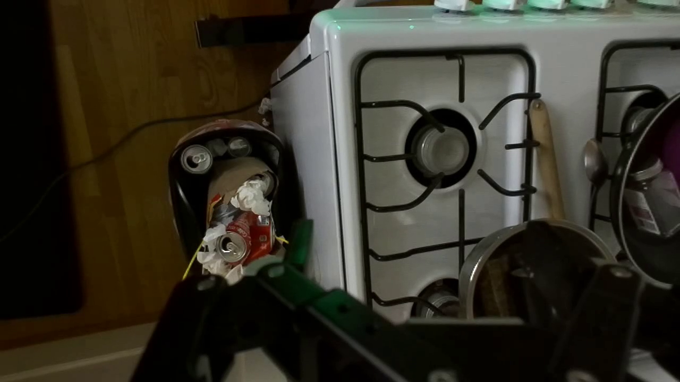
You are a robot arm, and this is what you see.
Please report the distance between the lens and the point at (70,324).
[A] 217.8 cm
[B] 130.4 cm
[B]
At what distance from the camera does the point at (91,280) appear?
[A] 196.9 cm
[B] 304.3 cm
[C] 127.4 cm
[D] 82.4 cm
[C]
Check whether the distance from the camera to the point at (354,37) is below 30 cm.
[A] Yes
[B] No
[B]
